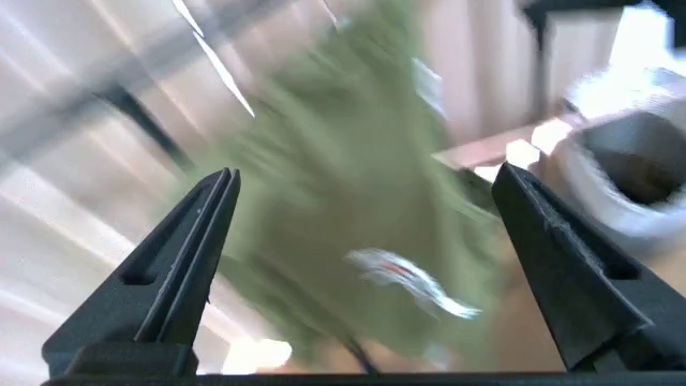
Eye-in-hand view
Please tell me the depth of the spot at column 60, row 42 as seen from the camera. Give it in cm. Depth: 51.8 centimetres.
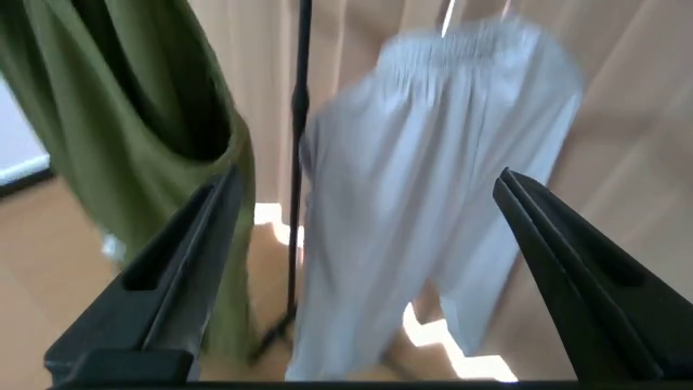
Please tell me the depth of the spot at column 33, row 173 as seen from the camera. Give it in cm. Depth: 147.6 centimetres.
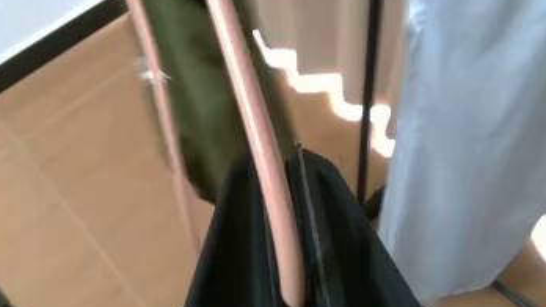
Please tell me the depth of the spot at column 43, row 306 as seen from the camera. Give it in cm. Depth: 124.3 centimetres.
